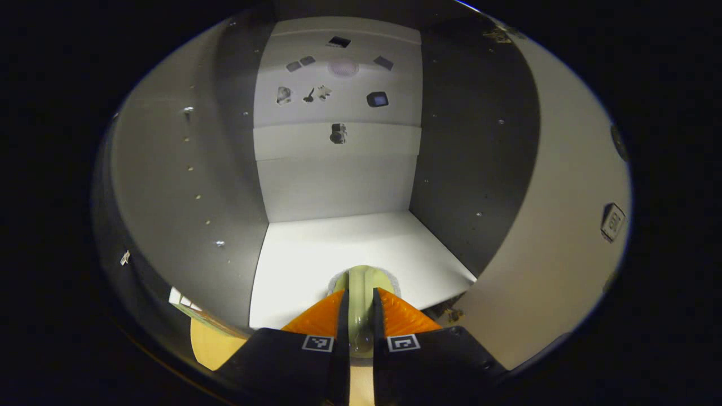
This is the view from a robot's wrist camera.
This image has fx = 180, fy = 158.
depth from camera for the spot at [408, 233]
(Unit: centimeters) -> 37.3 cm
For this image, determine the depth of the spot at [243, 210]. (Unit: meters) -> 0.248 m
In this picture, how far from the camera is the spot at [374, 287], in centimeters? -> 14.5 cm
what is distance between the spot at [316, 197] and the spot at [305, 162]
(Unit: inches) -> 3.6 in
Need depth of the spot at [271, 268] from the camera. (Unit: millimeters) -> 259 mm
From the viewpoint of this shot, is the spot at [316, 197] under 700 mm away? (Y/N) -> Y
